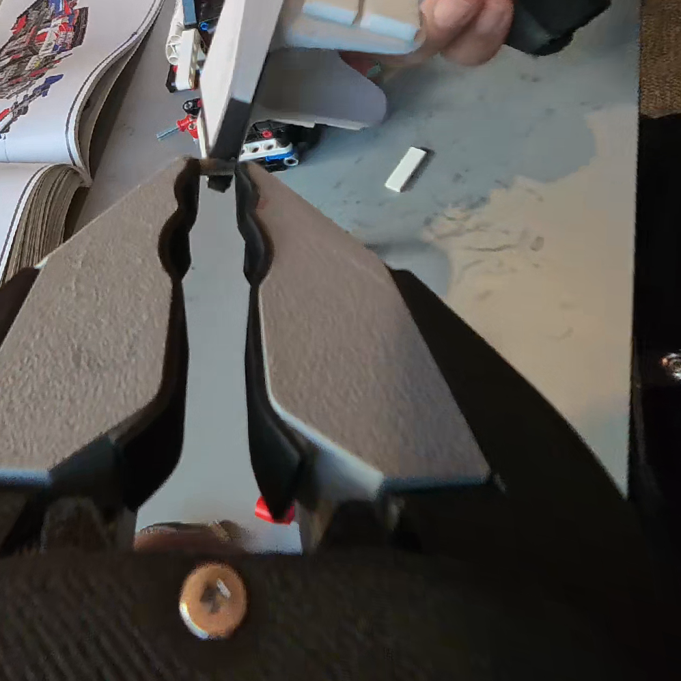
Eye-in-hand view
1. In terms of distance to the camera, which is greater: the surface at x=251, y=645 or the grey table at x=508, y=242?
The grey table at x=508, y=242
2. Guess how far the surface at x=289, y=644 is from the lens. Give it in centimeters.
Approximately 5.4 centimeters
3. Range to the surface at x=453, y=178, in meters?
Approximately 0.265 meters
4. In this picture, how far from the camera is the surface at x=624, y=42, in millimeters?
Approximately 265 millimeters
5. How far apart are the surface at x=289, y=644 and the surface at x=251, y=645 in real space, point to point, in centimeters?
Approximately 0.3 centimeters
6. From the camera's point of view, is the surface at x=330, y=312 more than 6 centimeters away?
Yes
